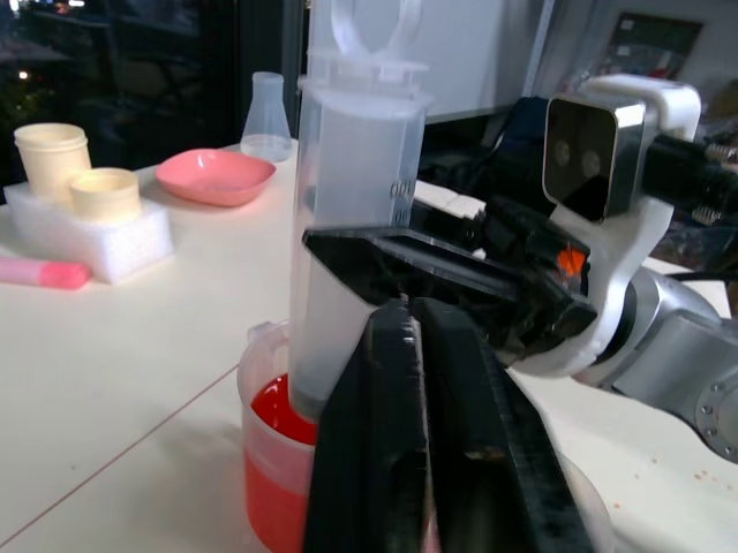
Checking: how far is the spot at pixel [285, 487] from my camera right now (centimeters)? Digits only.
21.8

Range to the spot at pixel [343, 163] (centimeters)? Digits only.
13.8

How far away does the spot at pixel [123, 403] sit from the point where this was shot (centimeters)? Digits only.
32.9

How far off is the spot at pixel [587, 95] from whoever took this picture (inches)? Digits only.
6.3

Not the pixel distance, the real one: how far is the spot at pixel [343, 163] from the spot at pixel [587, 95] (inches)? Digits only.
3.6

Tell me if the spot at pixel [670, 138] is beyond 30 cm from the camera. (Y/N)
N

